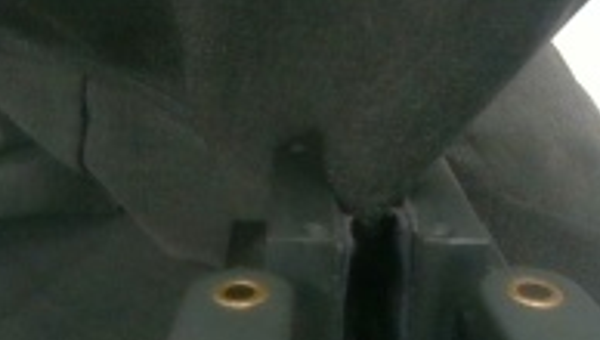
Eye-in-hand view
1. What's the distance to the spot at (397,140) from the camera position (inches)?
4 inches
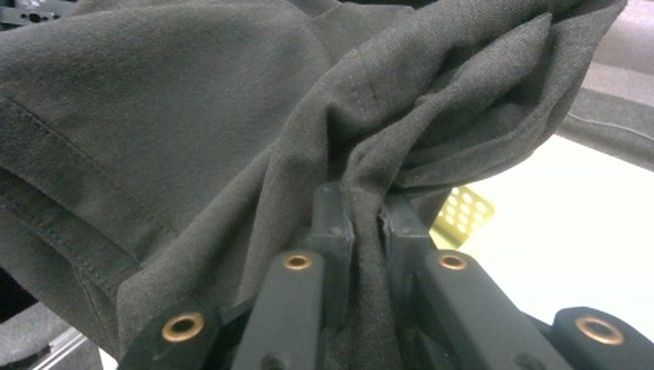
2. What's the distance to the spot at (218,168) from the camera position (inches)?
7 inches
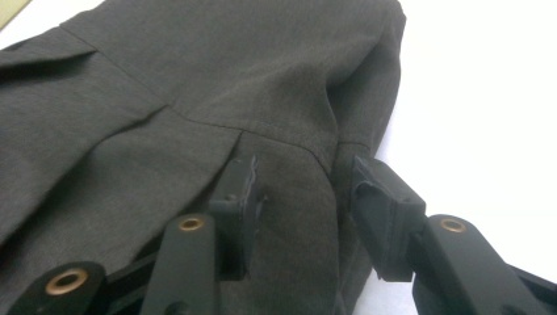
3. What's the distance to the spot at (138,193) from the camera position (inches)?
5 inches
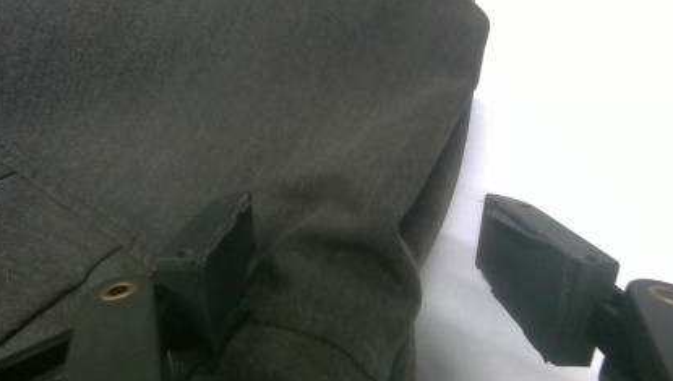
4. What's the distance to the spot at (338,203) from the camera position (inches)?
4 inches
